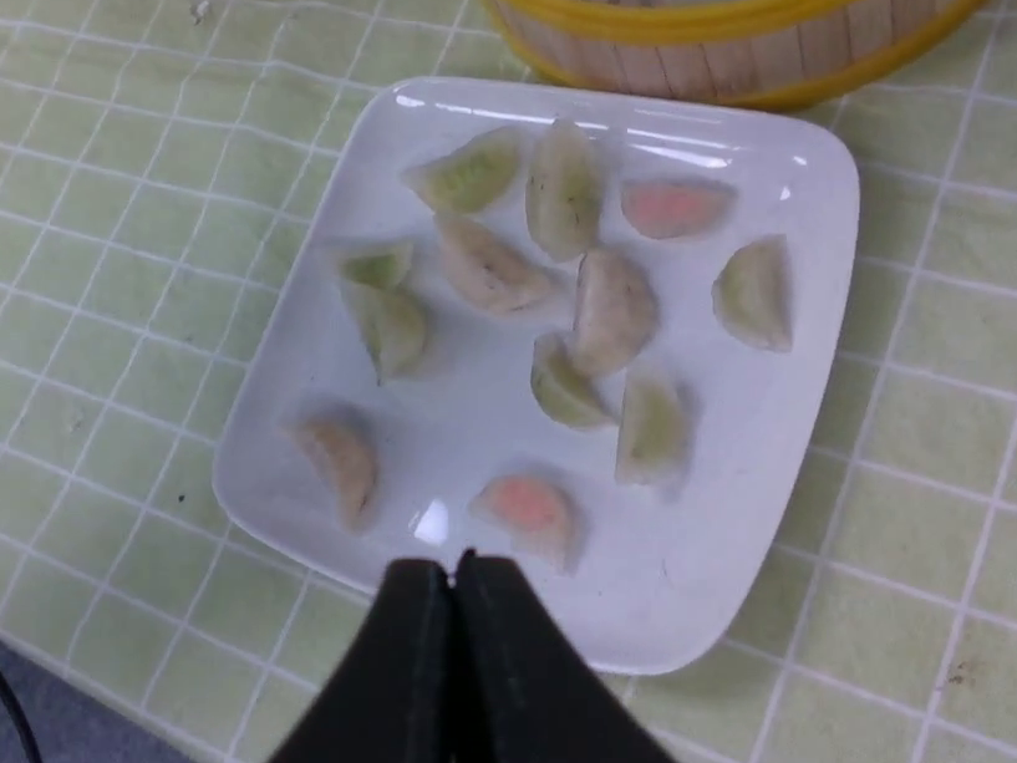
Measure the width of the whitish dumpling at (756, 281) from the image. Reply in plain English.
Width-wise, the whitish dumpling at (756, 281) comes in at 3.0 cm.
